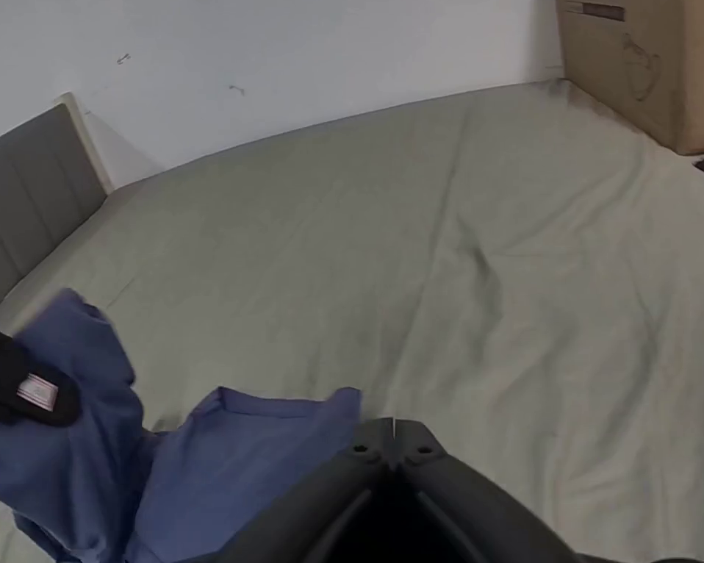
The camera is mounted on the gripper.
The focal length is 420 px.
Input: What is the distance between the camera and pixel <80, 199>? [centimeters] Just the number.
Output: 116.0
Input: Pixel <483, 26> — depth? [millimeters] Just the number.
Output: 942
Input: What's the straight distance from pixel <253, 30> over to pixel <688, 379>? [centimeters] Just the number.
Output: 120.9
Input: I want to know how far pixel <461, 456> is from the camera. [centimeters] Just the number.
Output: 28.1
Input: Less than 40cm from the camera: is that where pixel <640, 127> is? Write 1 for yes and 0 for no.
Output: 0
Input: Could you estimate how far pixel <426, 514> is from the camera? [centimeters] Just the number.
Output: 7.5
